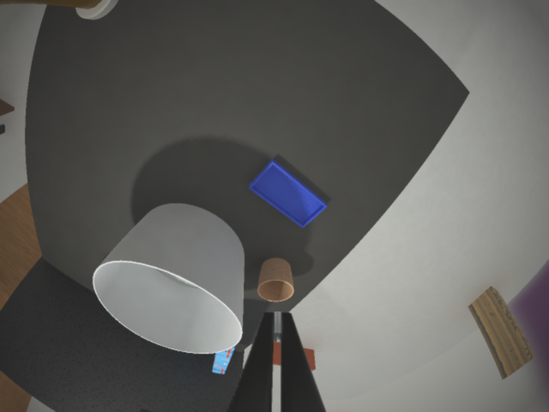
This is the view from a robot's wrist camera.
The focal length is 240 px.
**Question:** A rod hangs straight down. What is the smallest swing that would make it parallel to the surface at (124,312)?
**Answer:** 4 degrees

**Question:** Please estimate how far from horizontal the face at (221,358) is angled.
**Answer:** 1 degree

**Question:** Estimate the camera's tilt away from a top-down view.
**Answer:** 31 degrees

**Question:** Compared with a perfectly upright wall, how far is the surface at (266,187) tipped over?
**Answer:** 89 degrees

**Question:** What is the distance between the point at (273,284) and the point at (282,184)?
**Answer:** 8.3 inches

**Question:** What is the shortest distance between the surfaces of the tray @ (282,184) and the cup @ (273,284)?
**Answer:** 3.4 inches

